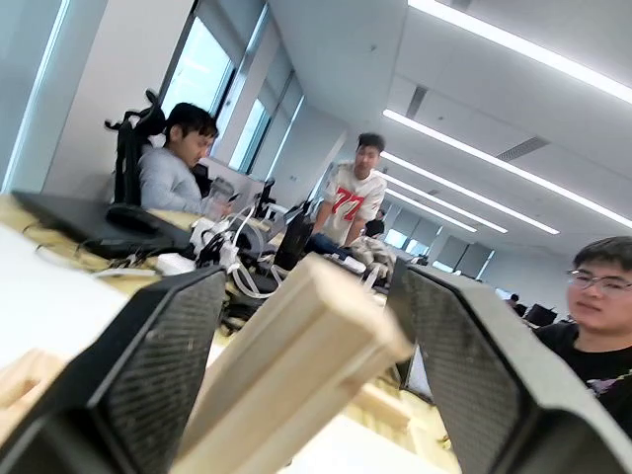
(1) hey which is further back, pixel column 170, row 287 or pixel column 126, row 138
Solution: pixel column 126, row 138
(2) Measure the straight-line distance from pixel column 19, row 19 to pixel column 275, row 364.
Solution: approximately 189.5 cm
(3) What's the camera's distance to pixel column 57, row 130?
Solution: approximately 130.6 cm
